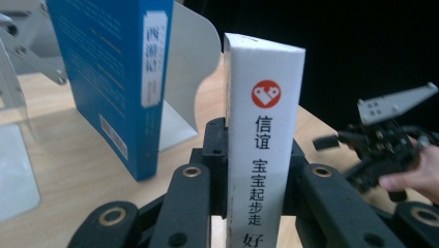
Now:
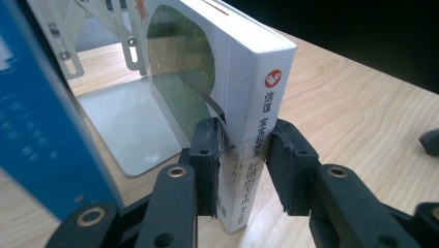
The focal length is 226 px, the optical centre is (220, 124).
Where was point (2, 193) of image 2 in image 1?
[83, 153]
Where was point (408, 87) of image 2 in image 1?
[314, 119]
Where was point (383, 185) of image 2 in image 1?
hidden
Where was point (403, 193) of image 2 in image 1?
hidden
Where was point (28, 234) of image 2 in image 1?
[104, 174]
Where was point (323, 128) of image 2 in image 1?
hidden
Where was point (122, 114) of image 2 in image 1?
hidden
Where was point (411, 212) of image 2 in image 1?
hidden
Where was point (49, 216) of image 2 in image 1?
[112, 167]
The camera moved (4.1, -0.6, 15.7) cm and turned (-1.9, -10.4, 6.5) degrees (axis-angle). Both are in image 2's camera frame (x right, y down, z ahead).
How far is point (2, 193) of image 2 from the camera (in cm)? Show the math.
Match in image 1: (83, 153)
Lens distortion: small
With the camera's turn undone = (83, 153) rotated by (1.9, 10.4, -6.5) degrees = (138, 155)
Shift in x = 138 − 2 = 136 px
Pixels from centre = 138 − 220 = -82 px
Depth = (focal length × move right − pixels from centre × move ahead) ÷ shift = (226 × 4.1 − (-82) × 15.7) ÷ 136 = (926.6 − (-1287.4)) ÷ 136 = 2214 ÷ 136 = 16.3 cm
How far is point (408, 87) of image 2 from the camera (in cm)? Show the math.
Match in image 1: (314, 119)
Lens distortion: small
With the camera's turn undone = (314, 119) rotated by (1.9, 10.4, -6.5) degrees = (365, 96)
Shift in x = 365 − 408 = -43 px
Pixels from centre = 365 − 220 = 145 px
Depth = (focal length × move right − pixels from centre × move ahead) ÷ shift = (226 × 4.1 − 145 × 15.7) ÷ (-43) = (926.6 − 2276.5) ÷ (-43) = -1349.9 ÷ (-43) = 31.4 cm
